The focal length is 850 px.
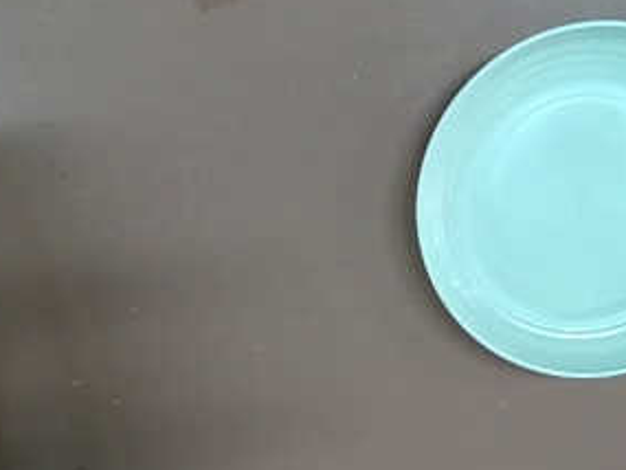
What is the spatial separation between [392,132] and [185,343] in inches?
6.95

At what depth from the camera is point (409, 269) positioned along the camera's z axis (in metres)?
0.504

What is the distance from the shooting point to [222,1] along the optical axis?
482 millimetres

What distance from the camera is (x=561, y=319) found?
49.8 cm

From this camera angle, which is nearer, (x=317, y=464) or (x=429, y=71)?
(x=429, y=71)

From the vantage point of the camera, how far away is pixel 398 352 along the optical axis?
1.682 ft

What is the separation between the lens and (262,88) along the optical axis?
0.489m

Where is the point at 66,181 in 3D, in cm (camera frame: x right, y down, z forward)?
(-14.4, -3.1, 50.1)

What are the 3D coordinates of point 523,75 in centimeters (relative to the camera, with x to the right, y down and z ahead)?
(11.6, -8.7, 47.3)

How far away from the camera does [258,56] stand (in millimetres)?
486

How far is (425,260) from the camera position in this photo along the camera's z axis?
19.01 inches

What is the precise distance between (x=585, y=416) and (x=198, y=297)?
0.247m

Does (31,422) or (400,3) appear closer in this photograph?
(400,3)

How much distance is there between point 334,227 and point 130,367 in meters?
0.152

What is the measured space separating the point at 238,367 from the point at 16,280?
14.3 cm

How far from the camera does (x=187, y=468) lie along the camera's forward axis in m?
0.530

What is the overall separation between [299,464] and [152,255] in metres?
0.159

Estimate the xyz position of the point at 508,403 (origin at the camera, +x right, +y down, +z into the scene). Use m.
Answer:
(0.120, 0.103, 0.516)

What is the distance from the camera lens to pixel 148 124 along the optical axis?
494 mm

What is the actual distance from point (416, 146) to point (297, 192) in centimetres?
7.3
